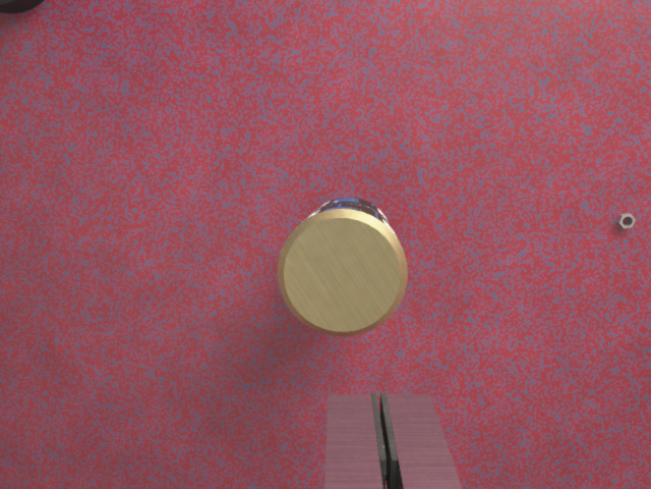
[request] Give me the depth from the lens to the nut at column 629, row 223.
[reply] approx. 0.320 metres
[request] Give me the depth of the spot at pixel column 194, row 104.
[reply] approx. 0.334 metres
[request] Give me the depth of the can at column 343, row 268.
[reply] approx. 0.220 metres
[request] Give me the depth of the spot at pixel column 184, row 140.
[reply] approx. 0.338 metres
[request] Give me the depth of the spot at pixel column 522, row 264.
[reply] approx. 0.333 metres
